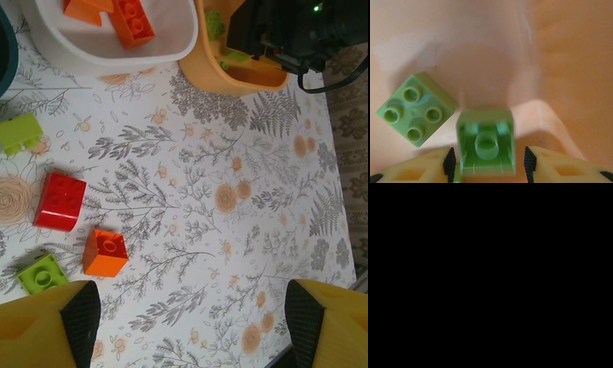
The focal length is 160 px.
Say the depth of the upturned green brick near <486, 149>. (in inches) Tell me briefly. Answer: About 3.5 inches.
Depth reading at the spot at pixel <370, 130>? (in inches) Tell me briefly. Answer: Depth: 4.3 inches.
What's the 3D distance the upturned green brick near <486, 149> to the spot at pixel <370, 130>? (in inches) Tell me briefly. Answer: ~3.3 inches
